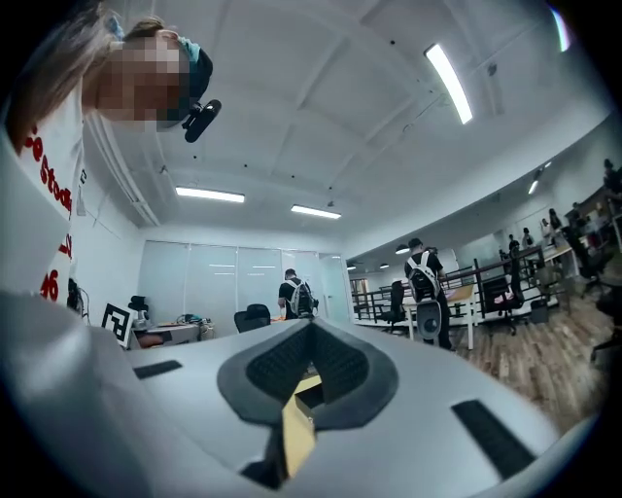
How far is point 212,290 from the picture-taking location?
8.499ft

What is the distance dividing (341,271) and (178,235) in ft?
14.146

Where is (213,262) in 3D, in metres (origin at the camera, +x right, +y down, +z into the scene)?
(-2.090, 0.316, 2.790)

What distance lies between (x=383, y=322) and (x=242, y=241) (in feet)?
13.146

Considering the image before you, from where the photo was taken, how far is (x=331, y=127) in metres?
2.084

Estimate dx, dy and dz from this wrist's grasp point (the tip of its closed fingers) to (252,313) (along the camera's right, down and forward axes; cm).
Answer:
(-65.8, 69.5, 140.1)

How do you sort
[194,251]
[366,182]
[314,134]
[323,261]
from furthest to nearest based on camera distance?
[323,261], [366,182], [194,251], [314,134]

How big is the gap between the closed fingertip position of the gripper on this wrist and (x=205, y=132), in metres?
3.078

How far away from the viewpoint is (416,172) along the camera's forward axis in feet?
8.685

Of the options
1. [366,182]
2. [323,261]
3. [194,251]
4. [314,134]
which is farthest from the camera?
[323,261]

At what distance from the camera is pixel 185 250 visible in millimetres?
2567

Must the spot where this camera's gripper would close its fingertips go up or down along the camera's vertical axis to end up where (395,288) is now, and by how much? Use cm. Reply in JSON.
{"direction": "down", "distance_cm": 75.0}

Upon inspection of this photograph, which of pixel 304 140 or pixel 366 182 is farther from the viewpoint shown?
pixel 366 182

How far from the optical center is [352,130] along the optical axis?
7.022ft

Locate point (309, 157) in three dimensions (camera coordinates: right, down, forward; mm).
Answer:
(-34, -1769, 2613)

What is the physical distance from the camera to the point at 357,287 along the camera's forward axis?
5.886 m

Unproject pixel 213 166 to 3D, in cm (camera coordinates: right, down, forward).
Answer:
(-194.2, -159.8, 238.1)

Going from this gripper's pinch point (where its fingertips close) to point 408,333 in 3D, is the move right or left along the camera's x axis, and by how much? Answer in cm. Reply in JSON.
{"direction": "right", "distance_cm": 194.7}

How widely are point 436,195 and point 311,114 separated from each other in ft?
8.967

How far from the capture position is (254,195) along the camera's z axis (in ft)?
10.814

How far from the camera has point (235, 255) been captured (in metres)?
3.066

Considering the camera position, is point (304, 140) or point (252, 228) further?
point (252, 228)

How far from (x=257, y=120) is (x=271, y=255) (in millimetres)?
2749

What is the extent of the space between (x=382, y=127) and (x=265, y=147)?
6.967 ft

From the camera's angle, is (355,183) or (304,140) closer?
(304,140)

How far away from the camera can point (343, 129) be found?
2122mm

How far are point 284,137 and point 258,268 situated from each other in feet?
8.842
